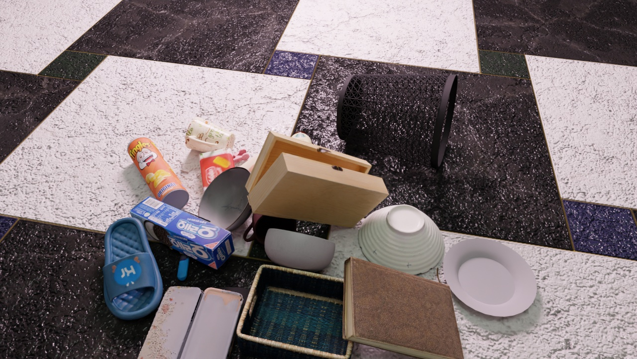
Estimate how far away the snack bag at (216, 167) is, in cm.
103.9
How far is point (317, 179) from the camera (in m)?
0.835
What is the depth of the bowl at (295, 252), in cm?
85.0
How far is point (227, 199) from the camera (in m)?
0.923
